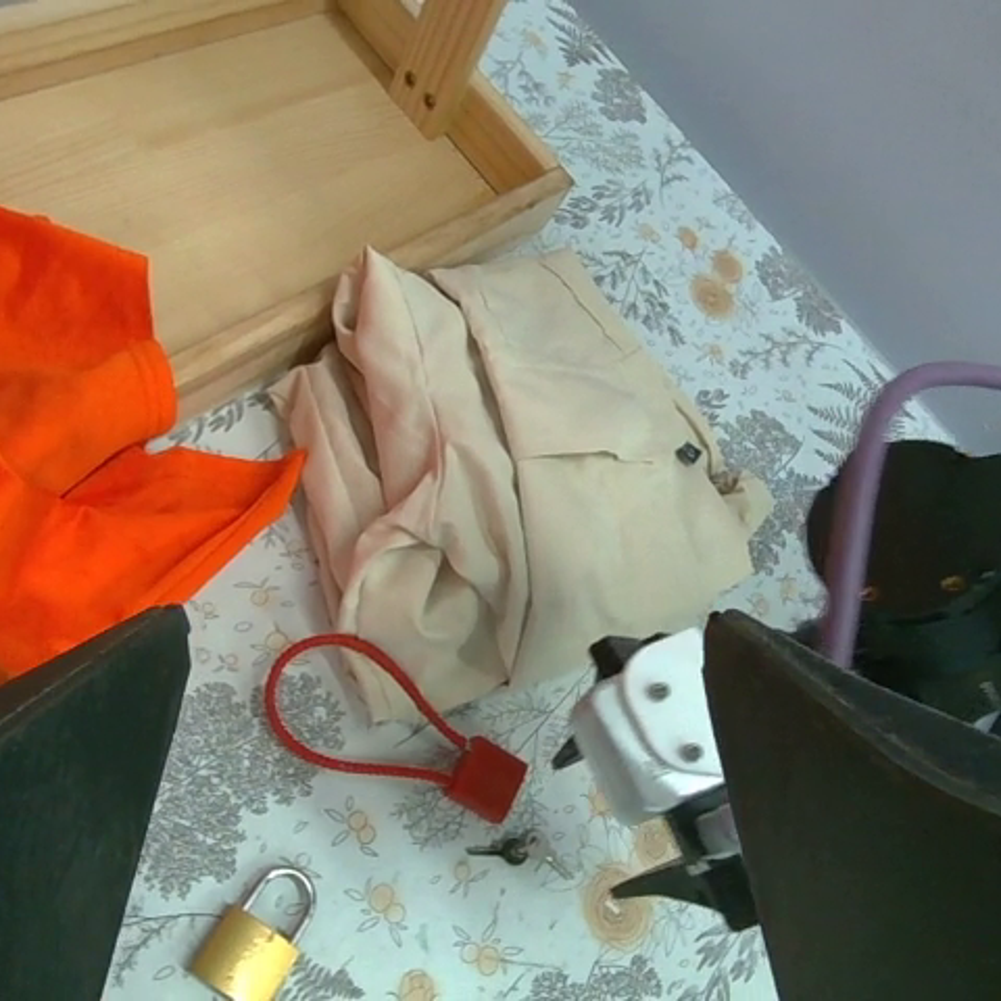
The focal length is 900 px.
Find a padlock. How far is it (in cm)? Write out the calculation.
Location: (242, 960)
Endpoints: (230, 909), (295, 958)
Size in the image = √((295 − 230)² + (958 − 909)²) = 81 px
True size ≈ 3.5 cm
Distance from the camera = focal length × true size / size in the image = 900 × 3.5 / 81 = 38.9 cm
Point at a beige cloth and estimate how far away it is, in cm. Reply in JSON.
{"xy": [518, 526], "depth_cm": 44.6}
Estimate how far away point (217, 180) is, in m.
0.544
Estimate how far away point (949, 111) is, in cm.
66.6
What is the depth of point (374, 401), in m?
0.455
